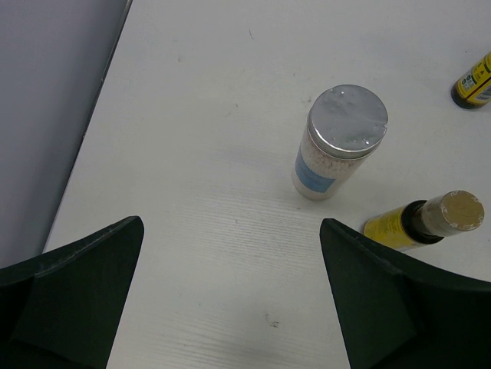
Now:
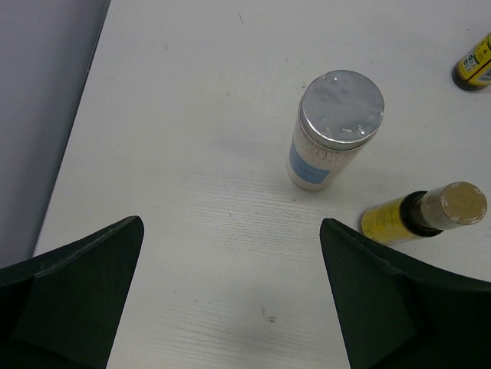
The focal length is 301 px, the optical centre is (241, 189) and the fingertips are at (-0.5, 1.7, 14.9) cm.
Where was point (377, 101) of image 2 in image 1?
[381, 114]
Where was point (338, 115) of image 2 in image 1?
[345, 126]
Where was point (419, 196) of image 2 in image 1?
[419, 205]
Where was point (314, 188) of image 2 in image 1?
[318, 197]
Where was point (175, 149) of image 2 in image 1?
[182, 156]
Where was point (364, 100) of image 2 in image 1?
[368, 112]
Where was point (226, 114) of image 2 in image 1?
[234, 125]
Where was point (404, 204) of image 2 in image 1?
[405, 213]
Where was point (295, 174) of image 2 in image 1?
[301, 183]
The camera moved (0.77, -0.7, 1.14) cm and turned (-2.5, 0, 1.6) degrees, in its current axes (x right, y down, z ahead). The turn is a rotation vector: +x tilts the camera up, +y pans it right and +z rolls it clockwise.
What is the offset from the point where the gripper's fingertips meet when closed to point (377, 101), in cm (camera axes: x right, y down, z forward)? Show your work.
In image 1: (381, 114)
Lens distortion: small
With the camera's turn undone = (381, 114) rotated by (2.5, 0, -1.6) degrees = (380, 96)
Parallax in y = 96 − 101 = -5 px, too small to triangulate
Depth ≈ 20.0 cm
Right of the camera = (x − centre x) × depth ÷ focal length = (377 − 241) × 20.0 ÷ 301 = 9.0 cm
Down from the camera = (y − centre y) × depth ÷ focal length = (101 − 189) × 20.0 ÷ 301 = -5.8 cm
Offset = (right, down, depth) − fingertips = (9.0, -5.8, 20.0) − (-0.5, 1.7, 14.9) = (9.5, -7.5, 5.1) cm
Is that point where the fingertips would close? no
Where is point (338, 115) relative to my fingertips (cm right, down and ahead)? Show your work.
In image 1: (345, 126)
Lens distortion: small
With the camera's turn undone = (345, 126) rotated by (2.5, 0, -1.6) degrees = (344, 109)
Parallax in x = 344 − 338 = 6 px, too small to triangulate
Depth ≈ 20.1 cm
Right of the camera = (x − centre x) × depth ÷ focal length = (338 − 241) × 20.1 ÷ 301 = 6.5 cm
Down from the camera = (y − centre y) × depth ÷ focal length = (115 − 189) × 20.1 ÷ 301 = -4.9 cm
Offset = (right, down, depth) − fingertips = (6.5, -4.9, 20.1) − (-0.5, 1.7, 14.9) = (7.0, -6.6, 5.2) cm
Is that point where the fingertips would close? no
